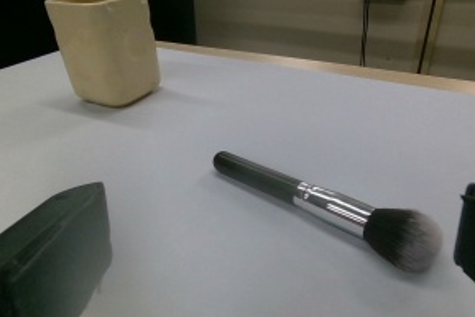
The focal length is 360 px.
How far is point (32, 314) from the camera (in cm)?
6.1
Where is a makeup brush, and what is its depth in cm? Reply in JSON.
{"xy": [401, 232], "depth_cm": 18.7}
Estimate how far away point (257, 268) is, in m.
0.201
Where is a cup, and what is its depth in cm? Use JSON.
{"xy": [101, 18], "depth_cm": 33.8}
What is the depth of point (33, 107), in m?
0.410
